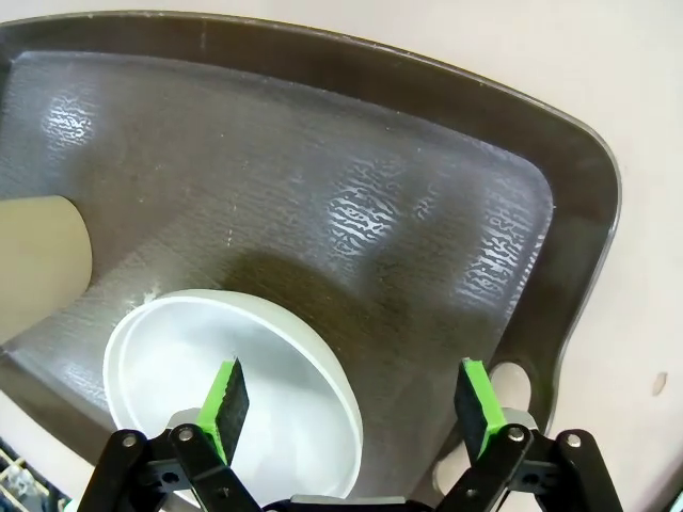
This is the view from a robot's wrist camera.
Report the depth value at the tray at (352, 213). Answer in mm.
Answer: The distance between the lens and the tray at (352, 213) is 163 mm.
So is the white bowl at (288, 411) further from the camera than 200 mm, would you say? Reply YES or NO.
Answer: NO
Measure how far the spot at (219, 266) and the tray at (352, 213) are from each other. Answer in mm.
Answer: The straight-line distance between the spot at (219, 266) and the tray at (352, 213) is 69 mm.
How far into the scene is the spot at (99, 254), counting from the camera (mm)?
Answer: The spot at (99, 254) has a depth from the camera of 191 mm.
